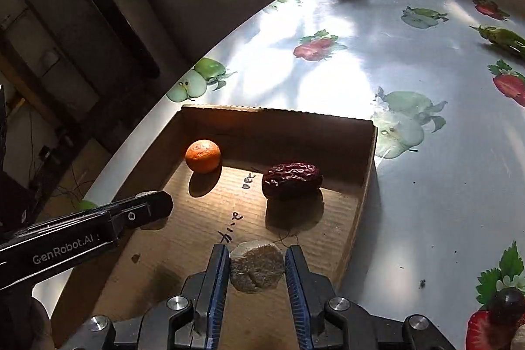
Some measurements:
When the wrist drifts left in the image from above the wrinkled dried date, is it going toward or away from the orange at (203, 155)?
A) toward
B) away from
A
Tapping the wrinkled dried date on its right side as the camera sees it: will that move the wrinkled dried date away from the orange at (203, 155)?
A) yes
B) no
B
